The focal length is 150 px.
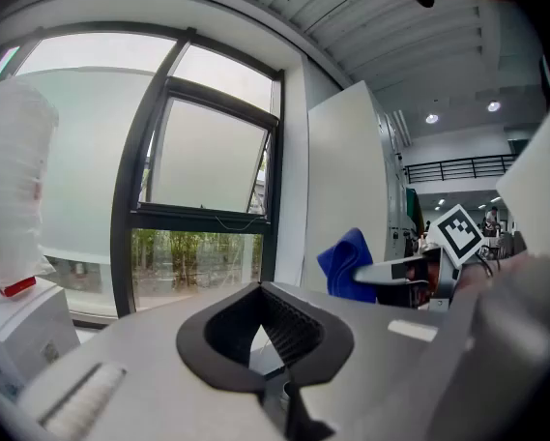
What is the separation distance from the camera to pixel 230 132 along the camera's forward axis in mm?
963

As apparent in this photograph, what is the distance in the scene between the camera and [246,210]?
123.3 cm

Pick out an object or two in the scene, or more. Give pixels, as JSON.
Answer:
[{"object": "window glass", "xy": [197, 267]}]

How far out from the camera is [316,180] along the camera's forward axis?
804mm

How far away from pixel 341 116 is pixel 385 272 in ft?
2.76

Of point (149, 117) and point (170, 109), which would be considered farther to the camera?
point (170, 109)

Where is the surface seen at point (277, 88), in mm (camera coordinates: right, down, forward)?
(53, -1240, 1085)

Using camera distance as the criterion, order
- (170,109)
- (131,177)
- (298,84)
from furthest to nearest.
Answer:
1. (298,84)
2. (170,109)
3. (131,177)

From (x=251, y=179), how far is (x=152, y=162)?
0.76 m

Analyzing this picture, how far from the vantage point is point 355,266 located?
19.9cm

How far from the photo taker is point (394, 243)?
1.911 feet

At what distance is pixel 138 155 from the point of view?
1.660ft

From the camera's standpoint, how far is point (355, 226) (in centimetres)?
61.7

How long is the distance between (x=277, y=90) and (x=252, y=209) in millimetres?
1151

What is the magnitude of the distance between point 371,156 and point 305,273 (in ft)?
2.25

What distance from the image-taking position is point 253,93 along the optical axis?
1.03 m

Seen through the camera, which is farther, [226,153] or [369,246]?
[226,153]

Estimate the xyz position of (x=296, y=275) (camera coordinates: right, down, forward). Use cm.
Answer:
(13.3, 33.6, 87.1)
